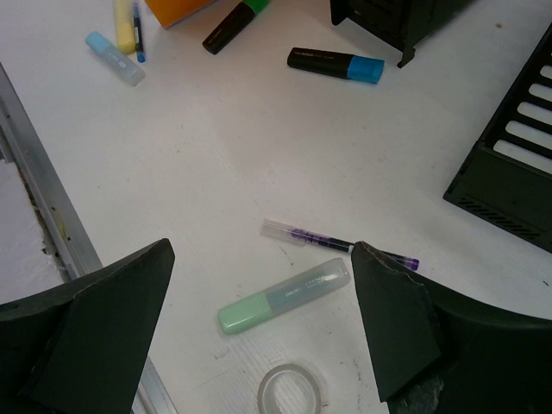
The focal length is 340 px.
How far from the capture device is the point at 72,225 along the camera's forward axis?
0.380m

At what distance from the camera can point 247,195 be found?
34.3 centimetres

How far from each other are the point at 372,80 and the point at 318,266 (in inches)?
7.97

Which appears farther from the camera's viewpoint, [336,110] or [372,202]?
[336,110]

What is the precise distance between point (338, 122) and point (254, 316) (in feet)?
0.691

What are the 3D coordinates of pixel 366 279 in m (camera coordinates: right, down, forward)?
(0.035, 0.026, 0.131)

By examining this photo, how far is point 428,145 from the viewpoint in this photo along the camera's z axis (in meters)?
0.321

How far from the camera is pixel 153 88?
0.425 metres

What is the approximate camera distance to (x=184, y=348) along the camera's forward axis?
302 mm

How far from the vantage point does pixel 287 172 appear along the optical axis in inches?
13.49

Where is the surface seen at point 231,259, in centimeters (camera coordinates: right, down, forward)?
(-4.3, 4.5, 32.2)

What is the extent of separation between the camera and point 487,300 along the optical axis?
0.870ft

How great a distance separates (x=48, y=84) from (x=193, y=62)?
0.222 metres

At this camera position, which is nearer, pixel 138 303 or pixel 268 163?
pixel 138 303

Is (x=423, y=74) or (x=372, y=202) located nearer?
(x=372, y=202)

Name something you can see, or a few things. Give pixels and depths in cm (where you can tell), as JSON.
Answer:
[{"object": "clear tape roll", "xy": [293, 393]}, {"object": "pale green highlighter", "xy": [281, 296], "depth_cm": 28.5}, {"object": "clear purple pen", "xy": [337, 241]}]

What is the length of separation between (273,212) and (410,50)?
0.217m

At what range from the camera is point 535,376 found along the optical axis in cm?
5.1
